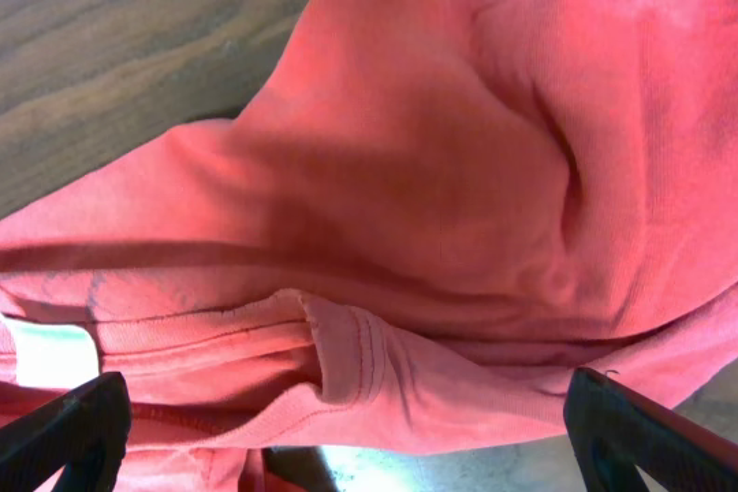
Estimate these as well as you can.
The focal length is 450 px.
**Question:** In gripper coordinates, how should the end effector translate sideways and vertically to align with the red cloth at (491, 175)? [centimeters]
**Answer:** In gripper coordinates, pointing the fingers straight at the red cloth at (491, 175) calls for a shift of 5.6 cm to the right and 2.5 cm up.

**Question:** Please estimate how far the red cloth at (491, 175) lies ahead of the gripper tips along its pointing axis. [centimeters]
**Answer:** About 9.3 cm, forward only.

